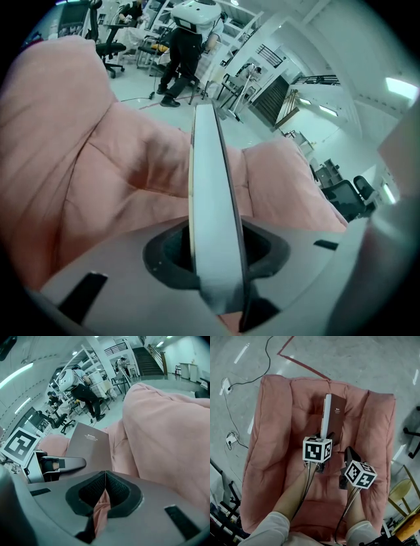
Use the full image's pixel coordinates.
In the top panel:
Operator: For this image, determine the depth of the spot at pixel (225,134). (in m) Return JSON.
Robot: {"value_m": 1.36}
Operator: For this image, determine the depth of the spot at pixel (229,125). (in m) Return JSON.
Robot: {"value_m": 1.64}
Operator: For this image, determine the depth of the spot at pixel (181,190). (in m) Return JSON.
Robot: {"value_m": 0.17}
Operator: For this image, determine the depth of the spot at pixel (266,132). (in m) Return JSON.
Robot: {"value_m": 2.29}
